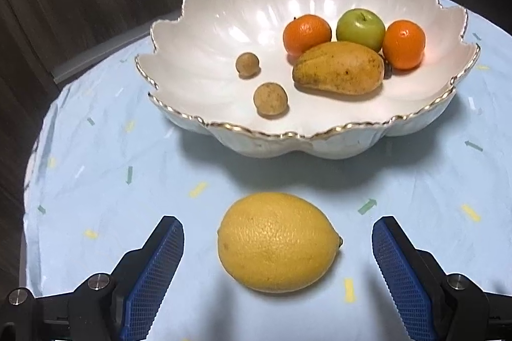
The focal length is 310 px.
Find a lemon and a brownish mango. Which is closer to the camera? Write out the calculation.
Lemon: pixel (277, 243), depth ≈ 13.3 cm
Brownish mango: pixel (341, 67), depth ≈ 23.0 cm
Depths: 13.3 < 23.0
Closer to the camera: lemon
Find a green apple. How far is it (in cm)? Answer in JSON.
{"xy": [360, 26], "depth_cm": 25.1}
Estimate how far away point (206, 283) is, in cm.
16.7
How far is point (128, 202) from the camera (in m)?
0.21
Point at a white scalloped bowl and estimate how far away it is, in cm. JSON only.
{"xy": [196, 87], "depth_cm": 26.5}
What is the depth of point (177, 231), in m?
0.11
